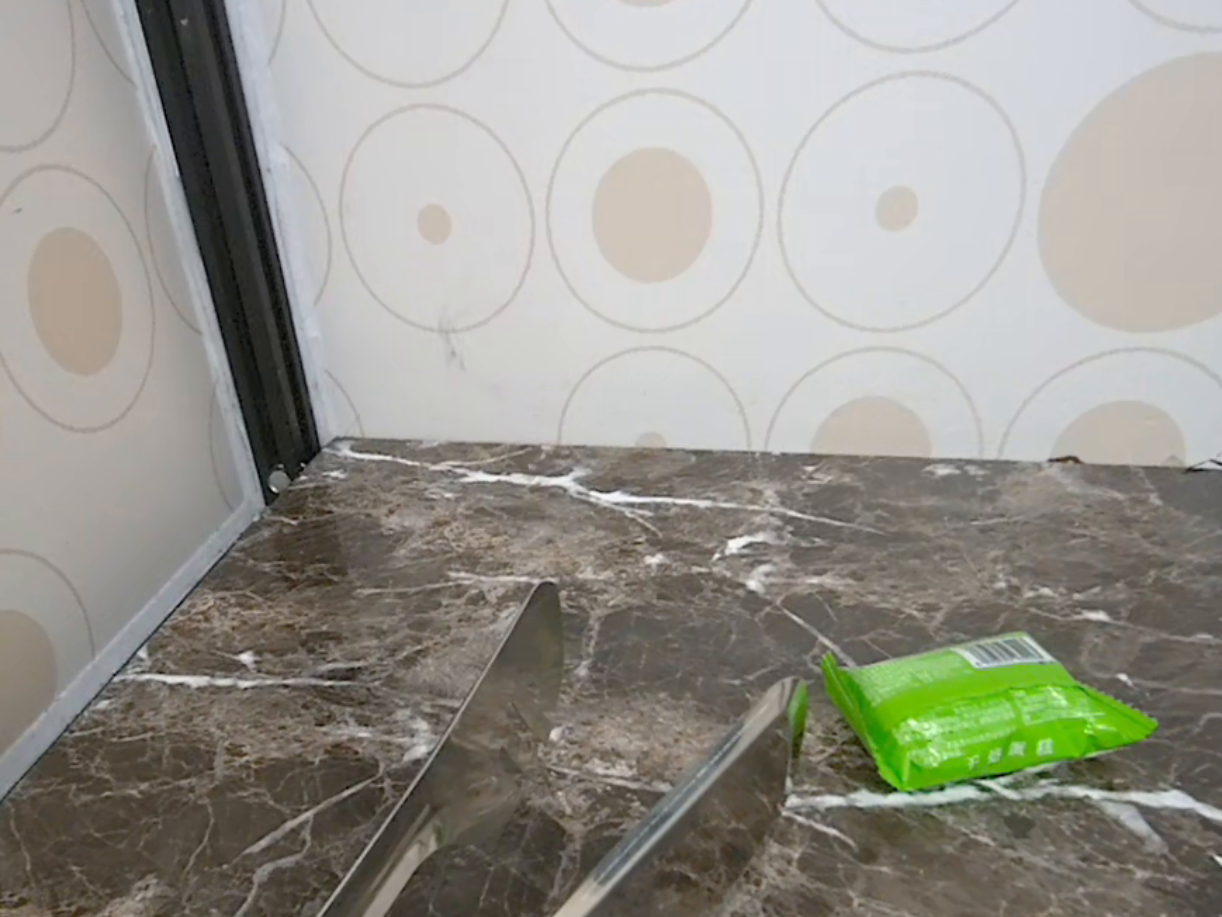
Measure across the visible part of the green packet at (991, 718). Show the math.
True size ≈ 3.9 cm
Endpoints: (982, 640), (998, 777)
Size in the image = √((998 - 982)² + (777 - 640)²) = 138 px
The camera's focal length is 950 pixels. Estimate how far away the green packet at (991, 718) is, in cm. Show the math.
Distance = focal length × true size / size in the image = 950 × 3.9 / 138 = 26.8 cm
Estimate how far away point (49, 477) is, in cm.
41.0
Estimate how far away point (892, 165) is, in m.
0.42
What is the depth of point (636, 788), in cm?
29.0
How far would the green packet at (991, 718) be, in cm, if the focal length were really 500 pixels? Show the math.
Distance = focal length × true size / size in the image = 500 × 3.9 / 138 = 14.1 cm
